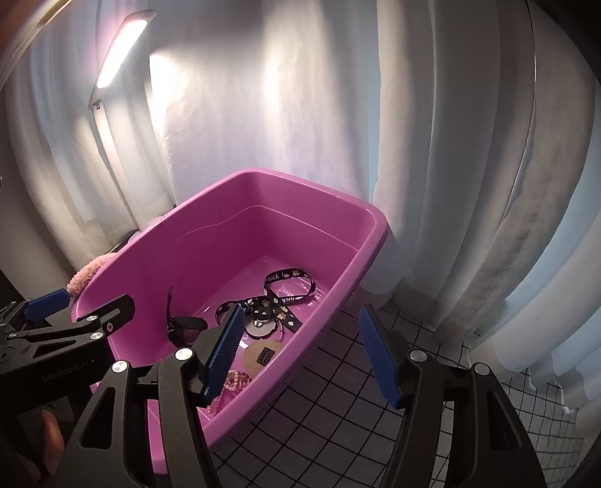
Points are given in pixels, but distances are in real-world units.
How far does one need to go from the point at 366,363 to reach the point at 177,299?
31.1cm

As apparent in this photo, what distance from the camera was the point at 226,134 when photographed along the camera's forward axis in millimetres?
340

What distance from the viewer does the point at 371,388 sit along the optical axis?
28.6 cm

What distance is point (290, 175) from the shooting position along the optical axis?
1.070 ft

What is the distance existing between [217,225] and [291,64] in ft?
0.85

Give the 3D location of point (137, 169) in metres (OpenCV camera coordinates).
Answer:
(-0.416, -0.217, 0.450)

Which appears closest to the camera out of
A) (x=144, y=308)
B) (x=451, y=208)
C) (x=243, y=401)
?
(x=243, y=401)

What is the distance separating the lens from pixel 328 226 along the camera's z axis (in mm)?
321

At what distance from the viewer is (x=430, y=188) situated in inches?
8.39

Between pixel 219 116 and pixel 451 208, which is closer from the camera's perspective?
pixel 451 208

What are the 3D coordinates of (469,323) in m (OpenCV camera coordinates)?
(0.236, 0.096, 0.253)

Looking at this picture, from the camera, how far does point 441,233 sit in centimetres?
23.7

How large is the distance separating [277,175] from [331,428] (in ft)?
1.22

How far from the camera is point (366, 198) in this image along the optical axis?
0.27m

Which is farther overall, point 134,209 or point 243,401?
point 134,209

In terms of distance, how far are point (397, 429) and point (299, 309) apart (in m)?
0.25

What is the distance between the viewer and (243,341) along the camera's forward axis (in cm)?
34.1

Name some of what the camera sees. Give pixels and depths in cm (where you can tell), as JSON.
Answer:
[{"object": "black watch", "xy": [184, 331], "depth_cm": 30.5}, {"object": "beige puff", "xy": [261, 356], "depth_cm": 28.8}, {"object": "pink plastic tub", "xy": [299, 183], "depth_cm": 31.1}, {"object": "pearl hair clip", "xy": [235, 381], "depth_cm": 28.0}, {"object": "white desk lamp", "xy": [120, 52]}]
